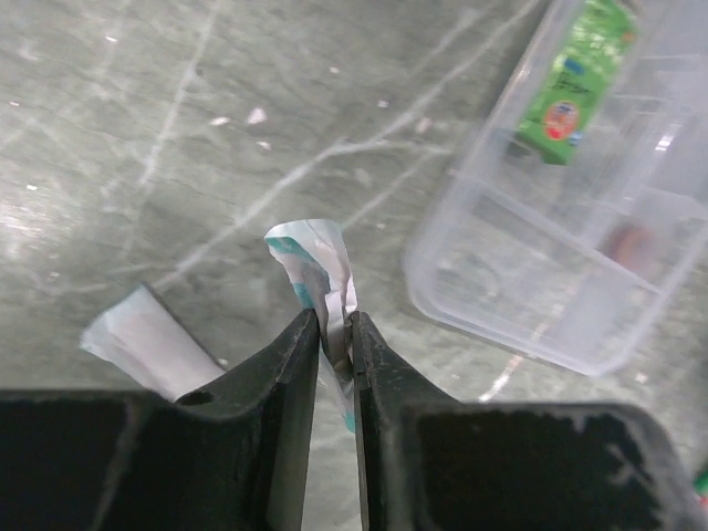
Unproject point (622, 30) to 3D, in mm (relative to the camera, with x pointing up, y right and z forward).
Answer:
(92, 105, 166)

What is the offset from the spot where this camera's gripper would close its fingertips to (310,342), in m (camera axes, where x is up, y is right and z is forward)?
(-0.001, -0.013, -0.033)

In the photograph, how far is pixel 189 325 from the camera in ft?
0.58

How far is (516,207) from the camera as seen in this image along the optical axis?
21.0 cm

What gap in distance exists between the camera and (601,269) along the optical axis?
0.25m

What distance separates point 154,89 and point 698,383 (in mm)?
412

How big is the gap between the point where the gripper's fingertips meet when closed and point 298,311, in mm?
48

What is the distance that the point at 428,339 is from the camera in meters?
0.22

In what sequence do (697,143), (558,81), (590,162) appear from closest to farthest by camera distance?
(558,81), (590,162), (697,143)

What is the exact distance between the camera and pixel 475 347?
0.772 feet

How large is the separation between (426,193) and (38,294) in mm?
155

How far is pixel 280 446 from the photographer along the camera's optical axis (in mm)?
67

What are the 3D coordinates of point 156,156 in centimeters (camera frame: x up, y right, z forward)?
(3.9, -6.8, 14.9)

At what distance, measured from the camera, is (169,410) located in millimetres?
34

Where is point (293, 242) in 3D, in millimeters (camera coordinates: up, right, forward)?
(9, -21, 156)

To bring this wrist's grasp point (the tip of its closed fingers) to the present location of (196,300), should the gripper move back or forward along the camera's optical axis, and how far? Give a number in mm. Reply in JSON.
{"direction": "forward", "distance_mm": 23}

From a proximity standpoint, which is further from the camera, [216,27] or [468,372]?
[468,372]

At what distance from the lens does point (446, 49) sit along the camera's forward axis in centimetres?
16.9

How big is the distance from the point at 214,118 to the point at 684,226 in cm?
27.2

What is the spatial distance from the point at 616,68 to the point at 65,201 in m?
0.21

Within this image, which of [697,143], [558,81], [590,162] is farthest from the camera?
[697,143]

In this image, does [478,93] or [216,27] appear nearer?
[216,27]

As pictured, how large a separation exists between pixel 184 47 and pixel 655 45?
21.0 cm

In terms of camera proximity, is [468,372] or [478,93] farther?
[468,372]

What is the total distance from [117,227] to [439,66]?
5.37 inches

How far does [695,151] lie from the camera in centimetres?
23.8

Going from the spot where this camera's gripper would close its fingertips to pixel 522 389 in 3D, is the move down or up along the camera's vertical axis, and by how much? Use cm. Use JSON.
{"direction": "down", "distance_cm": 5.5}
